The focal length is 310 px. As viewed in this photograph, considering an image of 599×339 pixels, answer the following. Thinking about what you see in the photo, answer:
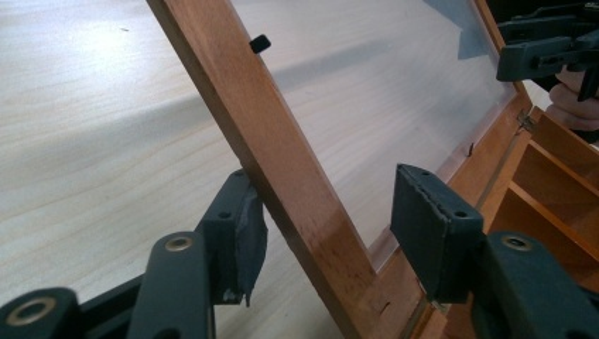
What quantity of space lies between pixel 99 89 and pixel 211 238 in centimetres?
15.5

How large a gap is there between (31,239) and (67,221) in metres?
0.013

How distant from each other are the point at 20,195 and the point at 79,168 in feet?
0.078

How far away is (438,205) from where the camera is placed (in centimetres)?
7.1

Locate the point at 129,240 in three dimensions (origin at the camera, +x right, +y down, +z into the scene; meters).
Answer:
(-0.074, 0.031, 0.133)

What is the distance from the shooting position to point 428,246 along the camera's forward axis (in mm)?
73

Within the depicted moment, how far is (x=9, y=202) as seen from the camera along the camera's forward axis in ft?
0.412

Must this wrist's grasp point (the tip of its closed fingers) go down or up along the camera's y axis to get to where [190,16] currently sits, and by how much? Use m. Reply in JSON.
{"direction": "up", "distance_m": 0.045}

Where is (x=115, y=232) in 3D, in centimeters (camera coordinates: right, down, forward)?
(-8.1, 2.7, 13.3)

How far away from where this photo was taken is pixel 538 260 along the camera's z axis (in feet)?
0.185

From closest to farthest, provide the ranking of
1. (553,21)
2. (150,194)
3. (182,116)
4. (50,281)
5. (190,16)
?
1. (190,16)
2. (50,281)
3. (150,194)
4. (182,116)
5. (553,21)

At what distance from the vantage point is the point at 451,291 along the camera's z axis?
6.8cm

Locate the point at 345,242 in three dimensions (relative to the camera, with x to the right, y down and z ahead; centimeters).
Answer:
(1.3, 2.1, 8.9)

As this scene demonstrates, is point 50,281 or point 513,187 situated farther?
point 513,187

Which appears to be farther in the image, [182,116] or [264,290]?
[182,116]

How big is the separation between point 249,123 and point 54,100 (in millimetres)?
144

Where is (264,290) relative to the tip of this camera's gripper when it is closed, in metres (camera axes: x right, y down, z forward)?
(-0.026, 0.048, 0.027)

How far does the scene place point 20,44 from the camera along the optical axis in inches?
6.87

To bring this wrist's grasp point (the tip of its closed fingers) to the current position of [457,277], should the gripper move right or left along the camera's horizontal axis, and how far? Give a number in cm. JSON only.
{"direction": "right", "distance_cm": 2.5}

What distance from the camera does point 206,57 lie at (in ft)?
0.248

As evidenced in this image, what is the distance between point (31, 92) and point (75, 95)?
0.74 inches

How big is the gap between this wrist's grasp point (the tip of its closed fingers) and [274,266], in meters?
0.057

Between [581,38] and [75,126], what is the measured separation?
0.313 m

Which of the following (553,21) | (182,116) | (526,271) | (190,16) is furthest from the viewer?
(553,21)

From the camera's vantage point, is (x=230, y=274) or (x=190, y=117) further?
(x=190, y=117)

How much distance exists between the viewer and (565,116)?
26.6cm

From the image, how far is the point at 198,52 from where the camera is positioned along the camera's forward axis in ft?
0.244
